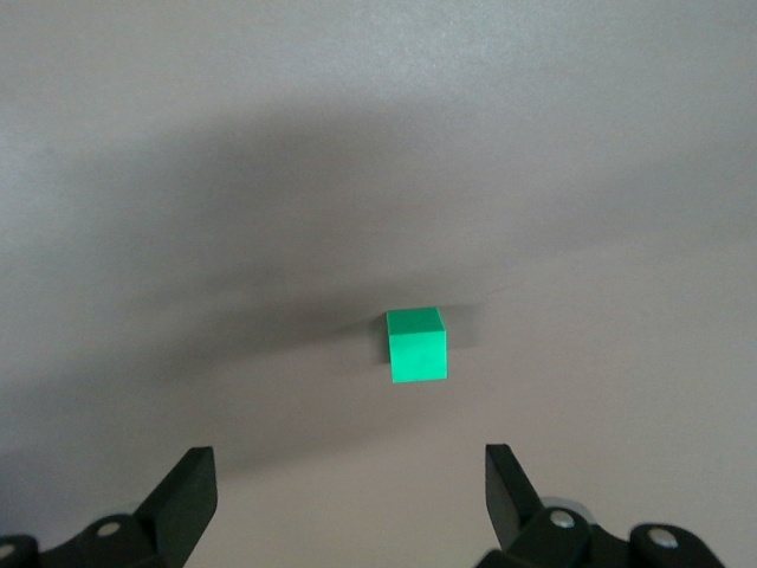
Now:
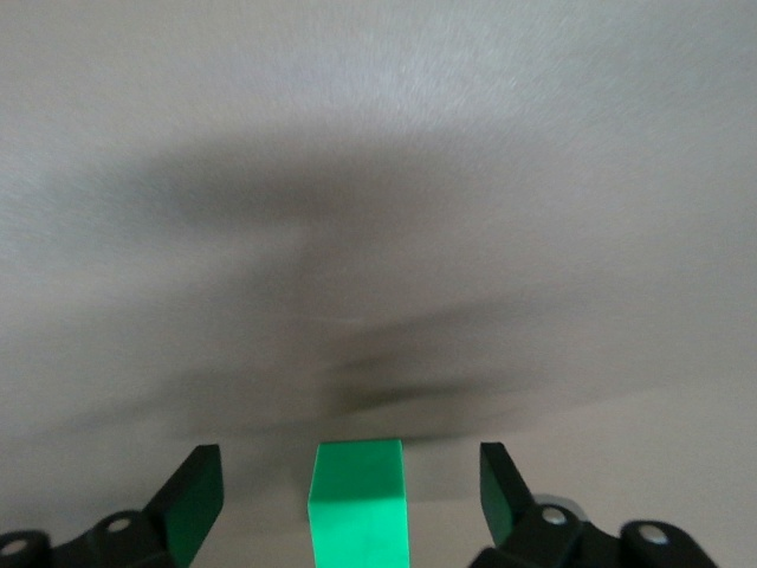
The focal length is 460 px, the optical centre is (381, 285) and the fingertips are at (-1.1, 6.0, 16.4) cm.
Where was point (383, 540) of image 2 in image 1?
[432, 357]
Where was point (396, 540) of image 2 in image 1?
[439, 357]
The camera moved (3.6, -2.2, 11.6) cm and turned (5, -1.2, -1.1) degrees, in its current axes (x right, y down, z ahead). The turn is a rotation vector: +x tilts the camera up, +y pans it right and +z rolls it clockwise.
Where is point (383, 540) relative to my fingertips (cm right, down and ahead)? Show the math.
Match in image 1: (432, 357)
Lens distortion: small
Without the rotation = (432, 357) rotated by (-5, 1.2, 1.1) degrees = (441, 400)
Parallax in y = 400 - 540 = -140 px
Pixels from centre = 400 - 285 = 115 px
Depth = (focal length * move down - pixels from centre * move ahead) / parallax = (460 * (-2.2) - 115 * 11.6) / (-140) = (-1012 - 1334) / (-140) = -2346 / (-140) = 16.8 cm
Right of the camera = (x - centre x) * depth / focal length = (383 - 381) * 16.8 / 460 = 0.1 cm
Down from the camera = (y - centre y) * depth / focal length = (540 - 285) * 16.8 / 460 = 9.3 cm
Offset = (right, down, depth) - fingertips = (0.1, 9.3, 16.8) - (-1.1, 6.0, 16.4) = (1.2, 3.3, 0.4) cm
Would closing now pinch that exact spot? no
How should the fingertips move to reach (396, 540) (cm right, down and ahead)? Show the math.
Match in image 1: (439, 357)
Lens distortion: small
Without the rotation = (439, 357) rotated by (-5, 1.2, 1.1) degrees = (448, 400)
Parallax in y = 400 - 540 = -140 px
Pixels from centre = 400 - 285 = 115 px
Depth = (focal length * move down - pixels from centre * move ahead) / parallax = (460 * (-2.2) - 115 * 11.6) / (-140) = (-1012 - 1334) / (-140) = -2346 / (-140) = 16.8 cm
Right of the camera = (x - centre x) * depth / focal length = (396 - 381) * 16.8 / 460 = 0.5 cm
Down from the camera = (y - centre y) * depth / focal length = (540 - 285) * 16.8 / 460 = 9.3 cm
Offset = (right, down, depth) - fingertips = (0.5, 9.3, 16.8) - (-1.1, 6.0, 16.4) = (1.6, 3.3, 0.4) cm
Would closing now pinch that exact spot? no
